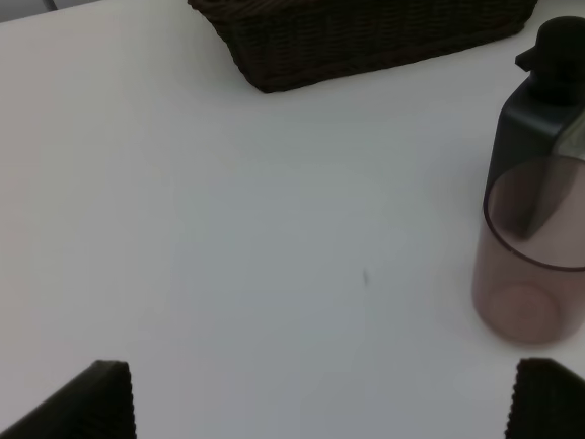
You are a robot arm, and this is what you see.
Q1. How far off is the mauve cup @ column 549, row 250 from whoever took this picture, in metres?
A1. ~0.364 m

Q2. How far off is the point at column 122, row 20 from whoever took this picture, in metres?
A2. ~0.579 m

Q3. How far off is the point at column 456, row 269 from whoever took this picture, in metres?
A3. ~0.395 m

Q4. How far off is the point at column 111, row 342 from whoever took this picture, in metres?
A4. ~0.384 m

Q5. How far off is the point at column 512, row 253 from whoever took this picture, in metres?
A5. ~0.290 m

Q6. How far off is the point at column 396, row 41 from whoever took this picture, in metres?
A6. ~0.494 m

